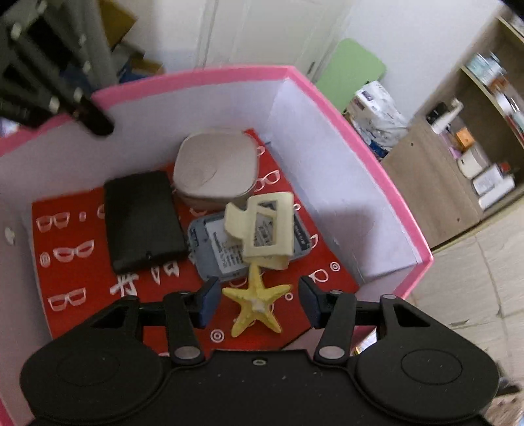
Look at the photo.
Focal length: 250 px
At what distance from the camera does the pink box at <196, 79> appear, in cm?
15.9 cm
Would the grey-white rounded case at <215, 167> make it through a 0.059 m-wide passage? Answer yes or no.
no
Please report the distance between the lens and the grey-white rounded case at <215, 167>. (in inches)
8.1 in
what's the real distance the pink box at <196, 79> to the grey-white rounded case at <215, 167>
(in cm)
7.8 cm
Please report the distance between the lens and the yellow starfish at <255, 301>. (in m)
0.170 m
